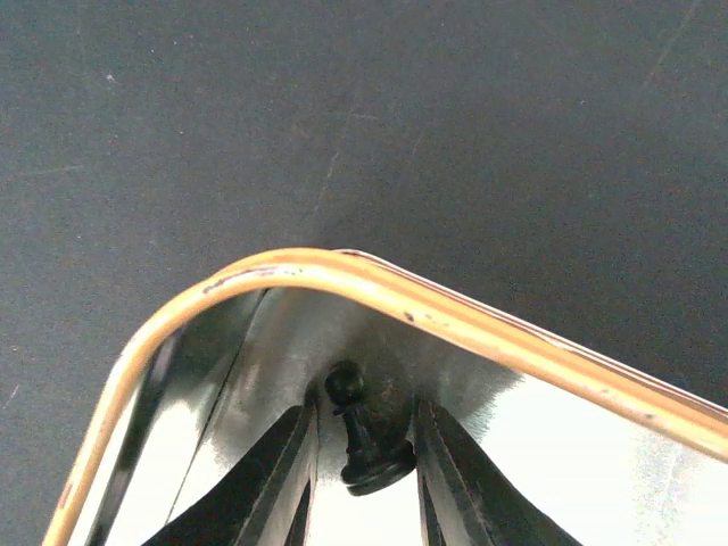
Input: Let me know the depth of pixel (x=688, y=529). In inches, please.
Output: ~3.8 inches
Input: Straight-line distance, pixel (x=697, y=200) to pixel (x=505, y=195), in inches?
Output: ~1.6 inches
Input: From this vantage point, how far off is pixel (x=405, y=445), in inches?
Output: ~3.8 inches
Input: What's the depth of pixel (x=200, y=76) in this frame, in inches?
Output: ~3.9 inches
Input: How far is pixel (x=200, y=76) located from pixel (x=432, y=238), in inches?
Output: ~2.5 inches
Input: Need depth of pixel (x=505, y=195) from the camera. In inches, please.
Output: ~3.9 inches
